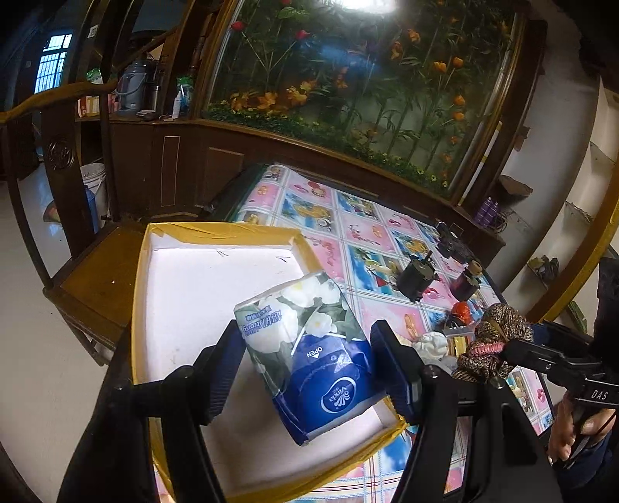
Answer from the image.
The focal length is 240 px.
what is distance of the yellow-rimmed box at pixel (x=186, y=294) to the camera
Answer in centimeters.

25.8 centimeters

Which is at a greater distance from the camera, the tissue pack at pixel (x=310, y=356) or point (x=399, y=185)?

point (x=399, y=185)

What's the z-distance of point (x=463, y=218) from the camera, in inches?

57.0 inches

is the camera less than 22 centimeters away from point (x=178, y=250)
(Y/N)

N

